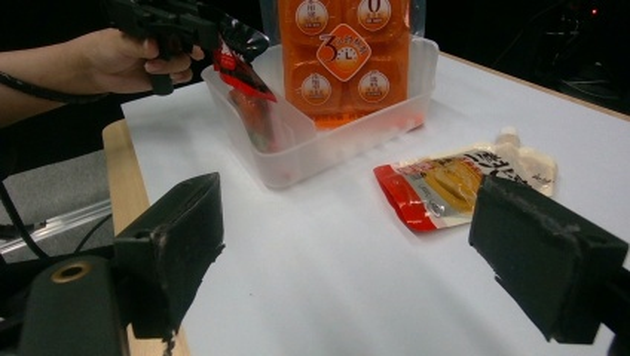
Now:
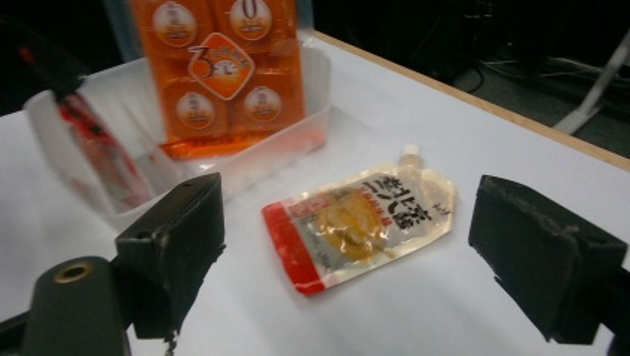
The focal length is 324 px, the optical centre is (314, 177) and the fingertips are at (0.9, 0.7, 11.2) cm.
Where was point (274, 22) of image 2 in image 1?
[392, 16]
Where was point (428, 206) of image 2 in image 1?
[527, 177]
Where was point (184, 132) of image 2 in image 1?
[304, 107]
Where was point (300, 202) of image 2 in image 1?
[408, 165]
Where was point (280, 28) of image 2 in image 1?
[396, 21]
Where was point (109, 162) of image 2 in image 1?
[262, 117]
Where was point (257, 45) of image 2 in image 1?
[376, 35]
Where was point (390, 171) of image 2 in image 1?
[488, 147]
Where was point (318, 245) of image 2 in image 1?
[429, 195]
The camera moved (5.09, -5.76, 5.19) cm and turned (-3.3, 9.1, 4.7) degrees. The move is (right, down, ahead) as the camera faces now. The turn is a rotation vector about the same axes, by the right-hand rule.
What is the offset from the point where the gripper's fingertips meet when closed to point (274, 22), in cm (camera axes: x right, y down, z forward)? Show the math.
Match in image 1: (392, 16)
Lens distortion: small
Without the rotation = (392, 16) rotated by (3.3, -9.1, -4.7) degrees = (327, -8)
Shift in x = 327 - 274 = 53 px
Pixels from centre = 327 - 314 = 13 px
Depth = (focal length * move right - pixels from centre * move ahead) / shift = (324 * 5.09 - 13 * 5.19) / 53 = (1649.16 - 67.47) / 53 = 1581.69 / 53 = 29.8 cm
Right of the camera = (x - centre x) * depth / focal length = (274 - 314) * 29.8 / 324 = -3.7 cm
Down from the camera = (y - centre y) * depth / focal length = (22 - 177) * 29.8 / 324 = -14.3 cm
Offset = (right, down, depth) - fingertips = (-3.7, -14.3, 29.8) - (0.9, 0.7, 11.2) = (-4.6, -15.0, 18.6) cm
Between the fingers? no
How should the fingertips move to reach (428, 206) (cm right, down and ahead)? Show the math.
Match in image 1: (527, 177)
Lens distortion: small
Without the rotation = (527, 177) rotated by (3.3, -9.1, -4.7) degrees = (459, 145)
Shift in y = 145 - 206 = -61 px
Pixels from centre = 145 - 177 = -32 px
Depth = (focal length * move down - pixels from centre * move ahead) / shift = (324 * (-5.76) - (-32) * 5.19) / (-61) = (-1866.24 - (-166.08)) / (-61) = -1700.16 / (-61) = 27.9 cm
Right of the camera = (x - centre x) * depth / focal length = (428 - 314) * 27.9 / 324 = 9.8 cm
Down from the camera = (y - centre y) * depth / focal length = (206 - 177) * 27.9 / 324 = 2.5 cm
Offset = (right, down, depth) - fingertips = (9.8, 2.5, 27.9) - (0.9, 0.7, 11.2) = (8.9, 1.8, 16.7) cm
Between the fingers? no
